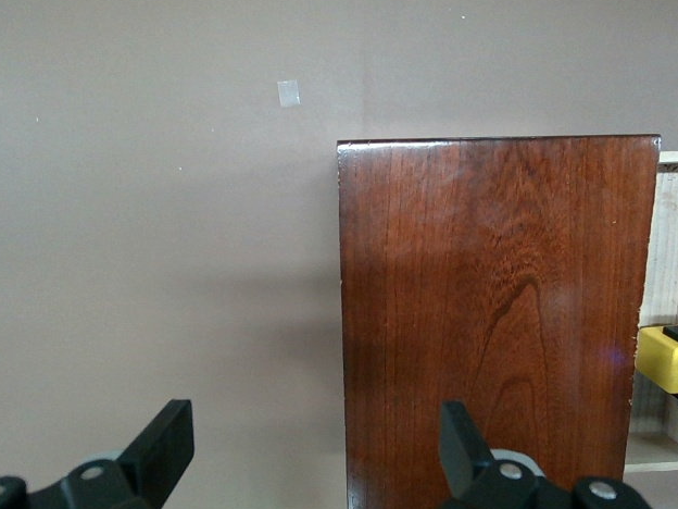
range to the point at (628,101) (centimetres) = 52.4
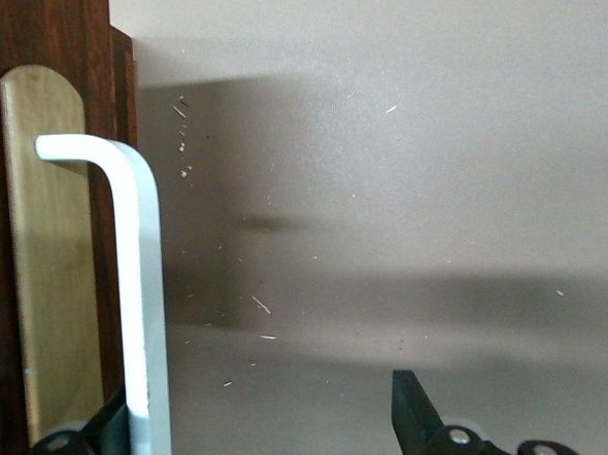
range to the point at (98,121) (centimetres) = 16.0
